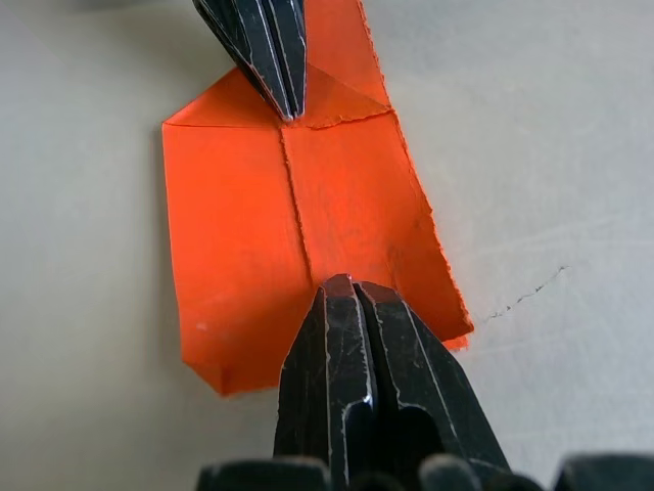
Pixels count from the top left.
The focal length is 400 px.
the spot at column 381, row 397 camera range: 6.3 centimeters
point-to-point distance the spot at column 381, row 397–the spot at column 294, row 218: 6.1 centimeters
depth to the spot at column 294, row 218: 11.3 centimeters
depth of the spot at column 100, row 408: 9.1 centimeters
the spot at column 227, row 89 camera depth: 12.6 centimeters
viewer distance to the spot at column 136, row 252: 10.6 centimeters
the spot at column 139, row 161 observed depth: 11.6 centimeters
